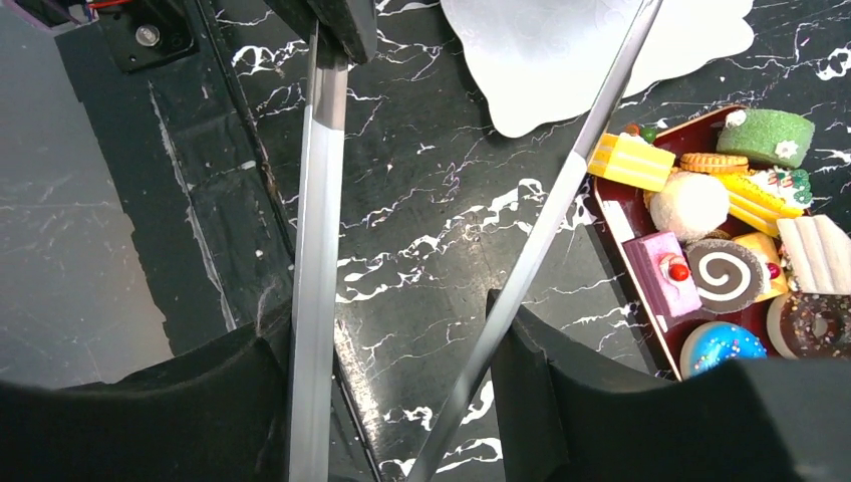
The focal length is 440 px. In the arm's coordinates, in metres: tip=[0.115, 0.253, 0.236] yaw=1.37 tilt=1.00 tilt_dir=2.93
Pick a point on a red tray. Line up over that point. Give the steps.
Red tray: at (612, 220)
Spot straight below the gripper: (410, 300)
Offset right in the image ≈ 0.176 m
Offset up in the image ≈ 0.067 m
Image right, in the arm's axes = (cos(yaw), sin(yaw)) = (cos(1.37), sin(1.37)) = (0.199, 0.980)
Image up, in the arm's axes = (-sin(yaw), cos(yaw)) = (-0.980, 0.199)
Move = offset right × image right + offset up × image up = 0.176 × (0.199, 0.980) + 0.067 × (-0.980, 0.199) = (-0.031, 0.186) m
New position = tip + move = (0.115, 0.253) + (-0.031, 0.186) = (0.084, 0.439) m
Distance to move = √((-0.031)² + 0.186²) = 0.189 m
Lined up already (within 0.02 m)? 0.189 ≥ 0.02, so no
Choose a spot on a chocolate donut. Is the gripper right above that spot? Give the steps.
Chocolate donut: at (813, 323)
Spot straight below the gripper: (410, 300)
Offset right in the image ≈ 0.326 m
Offset up in the image ≈ -0.022 m
Image right, in the arm's axes = (cos(yaw), sin(yaw)) = (cos(1.37), sin(1.37)) = (0.199, 0.980)
Image up, in the arm's axes = (-sin(yaw), cos(yaw)) = (-0.980, 0.199)
Move = offset right × image right + offset up × image up = 0.326 × (0.199, 0.980) + (-0.022) × (-0.980, 0.199) = (0.086, 0.315) m
New position = tip + move = (0.115, 0.253) + (0.086, 0.315) = (0.201, 0.568) m
Distance to move = √(0.086² + 0.315²) = 0.327 m
Lined up (within 0.02 m)? 0.327 ≥ 0.02, so no
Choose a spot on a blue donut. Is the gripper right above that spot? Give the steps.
Blue donut: at (718, 346)
Spot straight below the gripper: (410, 300)
Offset right in the image ≈ 0.245 m
Offset up in the image ≈ -0.039 m
Image right, in the arm's axes = (cos(yaw), sin(yaw)) = (cos(1.37), sin(1.37)) = (0.199, 0.980)
Image up, in the arm's axes = (-sin(yaw), cos(yaw)) = (-0.980, 0.199)
Move = offset right × image right + offset up × image up = 0.245 × (0.199, 0.980) + (-0.039) × (-0.980, 0.199) = (0.087, 0.232) m
New position = tip + move = (0.115, 0.253) + (0.087, 0.232) = (0.202, 0.485) m
Distance to move = √(0.087² + 0.232²) = 0.248 m
Lined up (within 0.02 m)? 0.248 ≥ 0.02, so no
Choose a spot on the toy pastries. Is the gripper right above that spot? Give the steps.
Toy pastries: at (657, 271)
Spot straight below the gripper: (410, 300)
Offset right in the image ≈ 0.196 m
Offset up in the image ≈ 0.020 m
Image right, in the arm's axes = (cos(yaw), sin(yaw)) = (cos(1.37), sin(1.37)) = (0.199, 0.980)
Image up, in the arm's axes = (-sin(yaw), cos(yaw)) = (-0.980, 0.199)
Move = offset right × image right + offset up × image up = 0.196 × (0.199, 0.980) + 0.020 × (-0.980, 0.199) = (0.019, 0.196) m
New position = tip + move = (0.115, 0.253) + (0.019, 0.196) = (0.134, 0.449) m
Distance to move = √(0.019² + 0.196²) = 0.197 m
Lined up (within 0.02 m)? 0.197 ≥ 0.02, so no
